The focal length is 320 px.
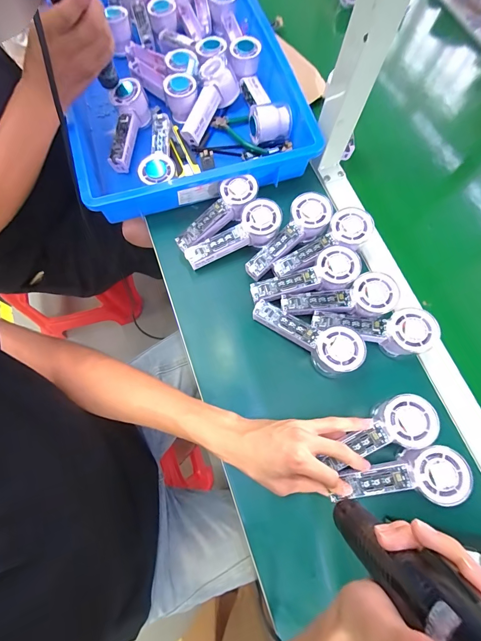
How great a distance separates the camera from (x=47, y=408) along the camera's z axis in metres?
0.314

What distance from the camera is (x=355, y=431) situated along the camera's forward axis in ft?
1.311

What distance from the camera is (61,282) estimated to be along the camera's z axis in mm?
734

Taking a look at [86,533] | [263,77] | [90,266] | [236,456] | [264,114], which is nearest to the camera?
[86,533]

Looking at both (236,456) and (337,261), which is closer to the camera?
(236,456)

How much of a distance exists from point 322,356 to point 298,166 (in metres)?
0.308

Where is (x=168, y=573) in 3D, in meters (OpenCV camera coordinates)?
(-0.110, 0.382, 0.499)

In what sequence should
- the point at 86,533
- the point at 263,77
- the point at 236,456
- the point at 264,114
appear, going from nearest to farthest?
the point at 86,533
the point at 236,456
the point at 264,114
the point at 263,77

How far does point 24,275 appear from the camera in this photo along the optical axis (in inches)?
26.58

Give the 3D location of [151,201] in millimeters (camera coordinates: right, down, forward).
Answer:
(-134, -181, 473)

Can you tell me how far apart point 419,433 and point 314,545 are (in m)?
0.180

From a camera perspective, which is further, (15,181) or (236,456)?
(15,181)

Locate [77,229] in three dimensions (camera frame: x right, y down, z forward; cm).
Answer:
(-33.1, -18.6, 63.2)

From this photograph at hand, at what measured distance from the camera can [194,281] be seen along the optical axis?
0.496 metres

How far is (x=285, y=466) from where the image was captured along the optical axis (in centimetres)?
35.6

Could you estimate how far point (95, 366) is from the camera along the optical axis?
1.288 ft

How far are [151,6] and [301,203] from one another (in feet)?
1.751

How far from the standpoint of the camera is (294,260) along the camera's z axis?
0.467 meters

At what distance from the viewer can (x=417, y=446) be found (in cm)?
38.0

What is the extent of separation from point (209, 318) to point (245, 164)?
0.763 feet

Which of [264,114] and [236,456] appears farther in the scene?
[264,114]

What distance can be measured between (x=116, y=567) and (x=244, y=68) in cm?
77.9

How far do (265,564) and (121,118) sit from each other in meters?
0.682
